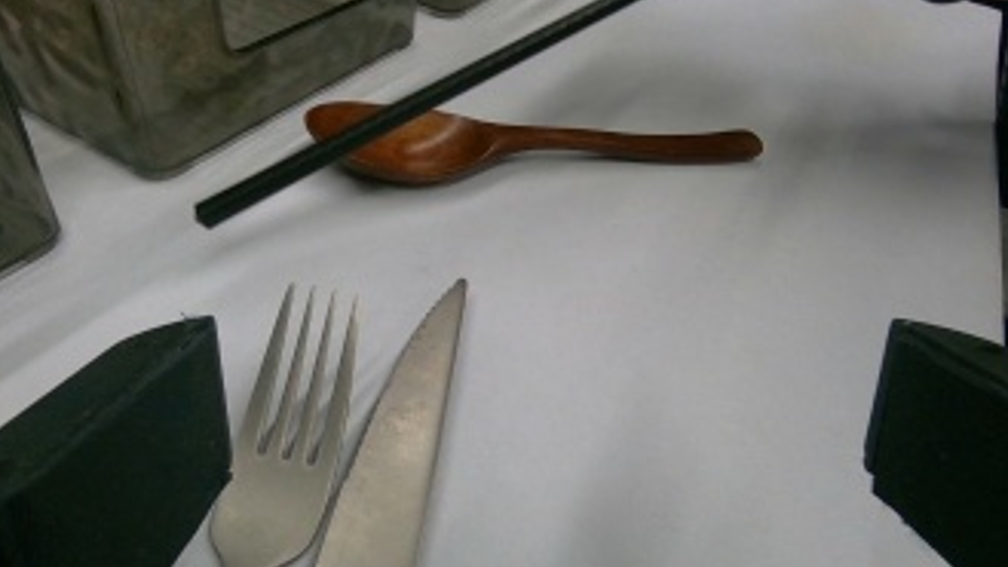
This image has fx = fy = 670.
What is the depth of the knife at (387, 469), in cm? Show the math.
Physical size: about 1.8 cm
Endpoints: (353, 462), (431, 478)
Size in pixels = sqrt((431 - 353)^2 + (478 - 462)^2) = 80 px
Depth = focal length * physical size / size in pixels = 670 * 1.8 / 80 = 15.1 cm
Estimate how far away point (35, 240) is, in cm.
18.6
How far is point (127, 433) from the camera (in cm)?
6.7
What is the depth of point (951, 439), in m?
0.07
